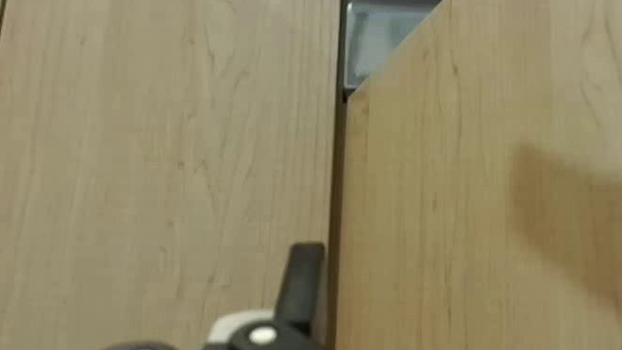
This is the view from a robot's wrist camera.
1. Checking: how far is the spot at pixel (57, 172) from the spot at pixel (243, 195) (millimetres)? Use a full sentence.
Taking depth into account, the spot at pixel (57, 172) and the spot at pixel (243, 195) are 135 mm apart.
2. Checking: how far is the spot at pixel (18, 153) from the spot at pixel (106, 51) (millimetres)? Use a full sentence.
Taking depth into account, the spot at pixel (18, 153) and the spot at pixel (106, 51) are 97 mm apart.
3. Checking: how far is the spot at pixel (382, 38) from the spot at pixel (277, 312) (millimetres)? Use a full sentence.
Taking depth into account, the spot at pixel (382, 38) and the spot at pixel (277, 312) are 414 mm apart.
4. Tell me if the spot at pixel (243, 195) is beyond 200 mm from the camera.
yep
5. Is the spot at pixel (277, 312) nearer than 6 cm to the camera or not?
nope
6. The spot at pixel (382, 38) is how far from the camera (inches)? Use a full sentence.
Measured from the camera, the spot at pixel (382, 38) is 20.3 in away.
